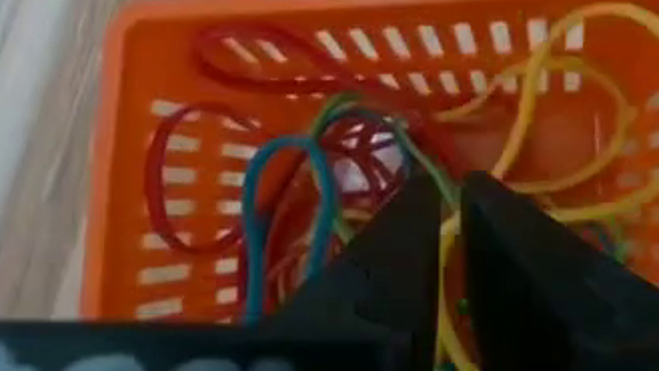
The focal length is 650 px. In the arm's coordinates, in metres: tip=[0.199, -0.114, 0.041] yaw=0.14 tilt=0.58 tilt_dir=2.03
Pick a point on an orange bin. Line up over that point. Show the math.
Orange bin: pixel (451, 51)
Going straight down, the gripper lands at: (480, 208)
Gap right in the image ≈ -0.002 m
Gap up in the image ≈ 0.032 m
Image right, in the arm's axes = (cos(yaw), sin(yaw)) = (cos(0.14), sin(0.14)) = (0.990, 0.140)
Image up, in the arm's axes = (-sin(yaw), cos(yaw)) = (-0.140, 0.990)
Move = gap right × image right + gap up × image up = -0.002 × (0.990, 0.140) + 0.032 × (-0.140, 0.990) = (-0.006, 0.031) m
Target = tip + move = (0.199, -0.114) + (-0.006, 0.031) = (0.193, -0.083) m
Length of the move = √((-0.006)² + 0.031²) = 0.032 m
Lined up to begin with (within 0.02 m)? 0.032 ≥ 0.02, so no
